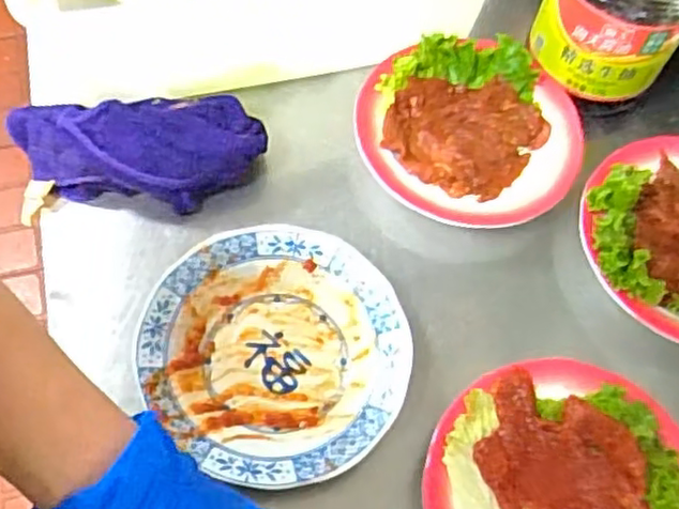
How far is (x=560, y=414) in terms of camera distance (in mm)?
448

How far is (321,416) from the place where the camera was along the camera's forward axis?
45.2cm

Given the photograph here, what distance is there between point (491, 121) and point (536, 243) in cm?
9.8

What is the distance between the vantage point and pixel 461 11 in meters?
0.559

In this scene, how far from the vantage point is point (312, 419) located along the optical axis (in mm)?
452

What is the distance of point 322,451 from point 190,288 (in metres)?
0.134

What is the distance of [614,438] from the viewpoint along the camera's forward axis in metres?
0.438

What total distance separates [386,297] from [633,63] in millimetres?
252

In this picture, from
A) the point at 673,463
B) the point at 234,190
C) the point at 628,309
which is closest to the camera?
the point at 673,463

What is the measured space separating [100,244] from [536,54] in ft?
1.167

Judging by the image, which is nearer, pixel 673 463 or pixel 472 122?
pixel 673 463

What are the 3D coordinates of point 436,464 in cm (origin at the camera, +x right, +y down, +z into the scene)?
(5.7, 12.4, 42.5)

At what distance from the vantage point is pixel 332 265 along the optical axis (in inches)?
19.15

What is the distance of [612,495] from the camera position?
43.3 centimetres

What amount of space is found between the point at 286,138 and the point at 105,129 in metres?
0.136

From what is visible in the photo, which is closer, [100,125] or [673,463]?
[673,463]

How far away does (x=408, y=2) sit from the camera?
0.523 metres

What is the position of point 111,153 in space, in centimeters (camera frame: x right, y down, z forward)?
(-15.7, -7.0, 49.6)

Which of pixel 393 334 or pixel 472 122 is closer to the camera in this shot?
pixel 393 334

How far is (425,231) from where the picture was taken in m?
0.537

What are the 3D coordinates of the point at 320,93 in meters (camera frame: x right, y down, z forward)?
(-0.015, -0.128, 0.573)

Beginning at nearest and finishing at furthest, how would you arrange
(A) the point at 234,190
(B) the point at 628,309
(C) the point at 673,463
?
(C) the point at 673,463
(B) the point at 628,309
(A) the point at 234,190

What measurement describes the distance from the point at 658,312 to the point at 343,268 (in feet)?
0.691
